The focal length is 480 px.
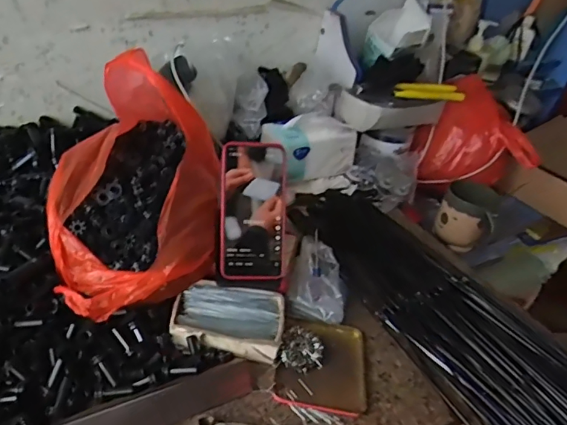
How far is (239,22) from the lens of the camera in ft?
2.88

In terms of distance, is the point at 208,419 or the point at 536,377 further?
the point at 536,377

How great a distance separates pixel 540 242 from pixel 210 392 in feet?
3.03

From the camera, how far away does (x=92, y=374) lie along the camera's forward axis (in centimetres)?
48.8

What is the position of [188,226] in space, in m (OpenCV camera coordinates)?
(-0.113, 0.017, 0.560)

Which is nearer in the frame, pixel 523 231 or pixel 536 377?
pixel 536 377

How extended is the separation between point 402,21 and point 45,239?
2.522ft

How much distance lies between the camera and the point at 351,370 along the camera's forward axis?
0.57 metres

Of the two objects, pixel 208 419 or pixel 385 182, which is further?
pixel 385 182

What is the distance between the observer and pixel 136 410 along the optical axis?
0.47m

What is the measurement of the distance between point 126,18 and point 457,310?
0.65 meters

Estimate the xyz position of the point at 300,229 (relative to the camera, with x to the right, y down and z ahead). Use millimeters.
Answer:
(24, 27, 765)

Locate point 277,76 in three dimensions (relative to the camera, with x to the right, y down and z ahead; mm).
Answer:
(-16, -265, 952)

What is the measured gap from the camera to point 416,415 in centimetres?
53.8

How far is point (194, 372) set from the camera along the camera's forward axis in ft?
1.66

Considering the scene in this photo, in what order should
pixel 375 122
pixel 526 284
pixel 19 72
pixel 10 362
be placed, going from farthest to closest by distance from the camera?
pixel 526 284, pixel 375 122, pixel 19 72, pixel 10 362

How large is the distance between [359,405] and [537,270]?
0.74 metres

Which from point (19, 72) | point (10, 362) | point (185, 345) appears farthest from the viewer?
point (19, 72)

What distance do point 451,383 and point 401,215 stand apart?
35.6 cm

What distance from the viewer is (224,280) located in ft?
1.93

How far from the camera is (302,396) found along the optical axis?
0.54 meters

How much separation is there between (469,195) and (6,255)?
0.81 meters

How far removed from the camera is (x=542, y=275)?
43.80 inches
